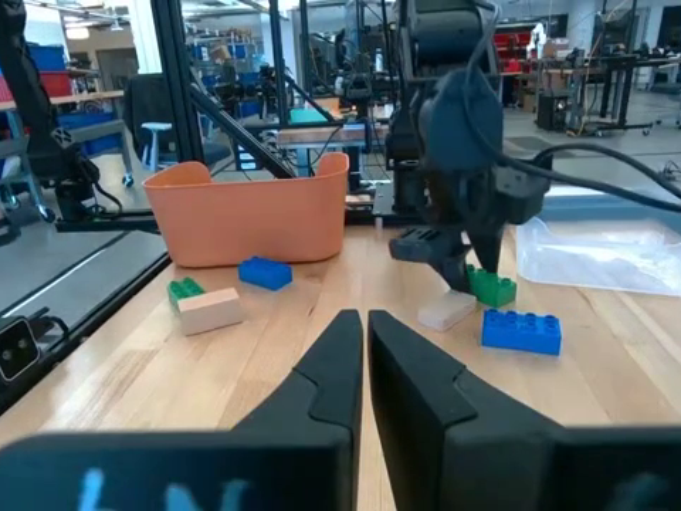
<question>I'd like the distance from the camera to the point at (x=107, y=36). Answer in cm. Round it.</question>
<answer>The point at (x=107, y=36) sits about 445 cm away.</answer>
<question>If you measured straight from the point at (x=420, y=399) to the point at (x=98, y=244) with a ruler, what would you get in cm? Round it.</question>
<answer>Straight line: 345 cm.</answer>
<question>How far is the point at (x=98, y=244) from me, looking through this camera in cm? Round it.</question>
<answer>Around 308 cm.</answer>
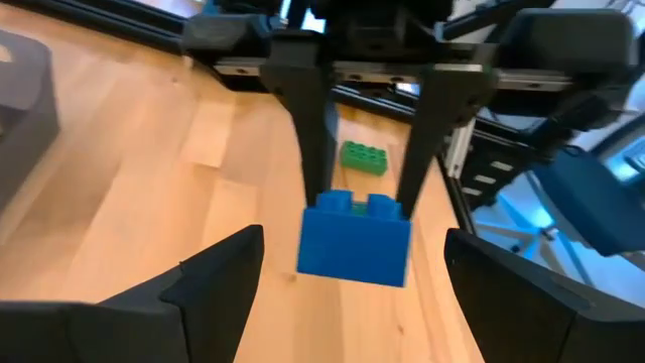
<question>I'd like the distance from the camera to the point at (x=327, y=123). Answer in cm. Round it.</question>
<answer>The point at (x=327, y=123) sits about 16 cm away.</answer>
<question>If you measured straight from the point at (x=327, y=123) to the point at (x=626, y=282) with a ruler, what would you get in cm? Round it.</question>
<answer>Straight line: 209 cm.</answer>
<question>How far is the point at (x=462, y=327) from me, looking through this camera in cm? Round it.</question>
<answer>Around 36 cm.</answer>
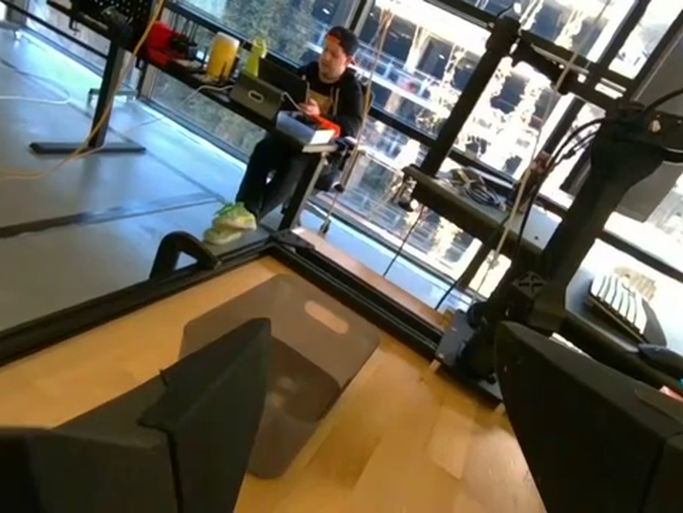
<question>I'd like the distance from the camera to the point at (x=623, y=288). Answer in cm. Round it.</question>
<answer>The point at (x=623, y=288) sits about 127 cm away.</answer>
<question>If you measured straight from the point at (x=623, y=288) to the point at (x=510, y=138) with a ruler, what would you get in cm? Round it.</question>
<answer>Straight line: 207 cm.</answer>
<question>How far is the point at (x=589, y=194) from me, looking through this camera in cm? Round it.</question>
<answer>Around 59 cm.</answer>
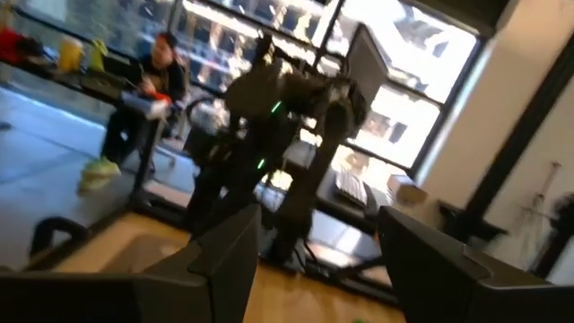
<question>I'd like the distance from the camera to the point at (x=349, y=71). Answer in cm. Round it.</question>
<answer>The point at (x=349, y=71) sits about 92 cm away.</answer>
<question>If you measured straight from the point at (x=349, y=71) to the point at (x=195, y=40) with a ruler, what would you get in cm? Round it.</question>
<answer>Straight line: 284 cm.</answer>
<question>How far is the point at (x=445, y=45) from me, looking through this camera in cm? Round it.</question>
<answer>Around 333 cm.</answer>
